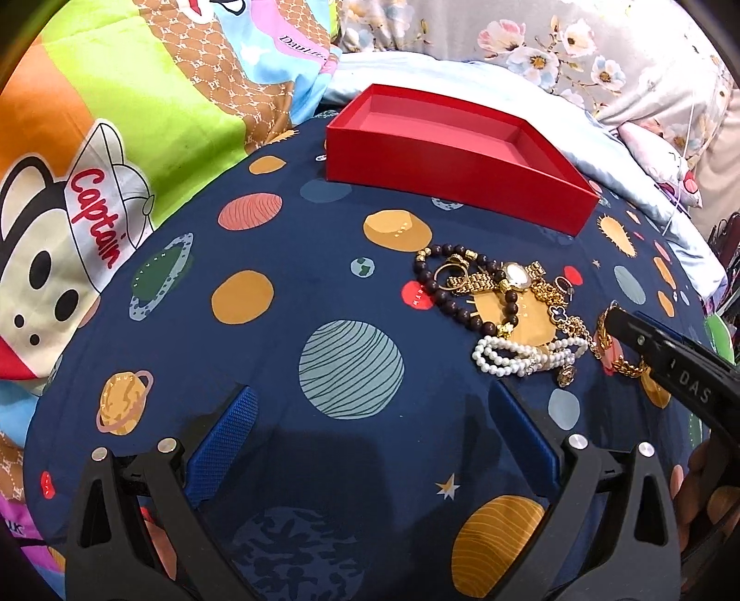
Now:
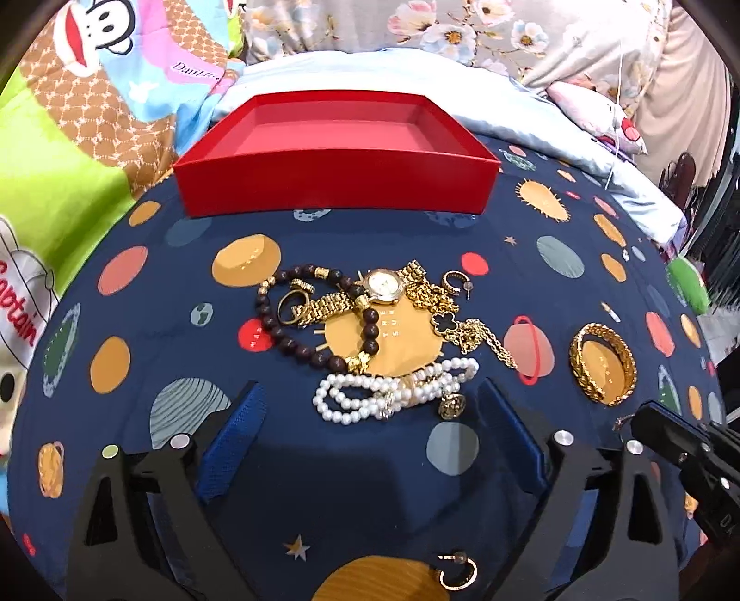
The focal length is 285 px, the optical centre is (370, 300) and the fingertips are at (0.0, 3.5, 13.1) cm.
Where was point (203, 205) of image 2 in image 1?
[345, 171]
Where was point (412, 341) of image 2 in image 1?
[536, 323]
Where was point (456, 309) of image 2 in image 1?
[565, 306]
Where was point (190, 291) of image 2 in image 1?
[343, 244]
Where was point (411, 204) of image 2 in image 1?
[525, 216]
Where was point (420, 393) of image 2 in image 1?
[552, 360]
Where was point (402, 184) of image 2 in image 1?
[525, 197]
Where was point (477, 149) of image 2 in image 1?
[577, 180]
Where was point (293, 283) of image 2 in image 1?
[453, 257]
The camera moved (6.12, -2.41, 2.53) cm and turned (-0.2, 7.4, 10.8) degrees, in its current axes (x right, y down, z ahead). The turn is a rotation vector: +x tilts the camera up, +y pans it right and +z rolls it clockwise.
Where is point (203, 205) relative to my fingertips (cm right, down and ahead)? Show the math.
In image 1: (345, 171)
Lens distortion: too large to triangulate
Depth ≈ 18.0 cm
Right of the camera ≈ -12.6 cm
Down from the camera ≈ -7.2 cm
Offset = (right, down, depth) - fingertips = (-12.6, -7.2, 18.0) - (0.0, 3.5, 13.1) = (-12.6, -10.7, 4.9) cm
Between the fingers? no
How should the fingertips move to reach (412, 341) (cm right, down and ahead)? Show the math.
In image 1: (536, 323)
Lens distortion: too large to triangulate
Depth ≈ 13.8 cm
Right of the camera = (x - centre x) * depth / focal length = (412 - 370) * 13.8 / 285 = 2.0 cm
Down from the camera = (y - centre y) * depth / focal length = (341 - 300) * 13.8 / 285 = 2.0 cm
Offset = (right, down, depth) - fingertips = (2.0, 2.0, 13.8) - (0.0, 3.5, 13.1) = (2.0, -1.5, 0.7) cm
Between the fingers? maybe
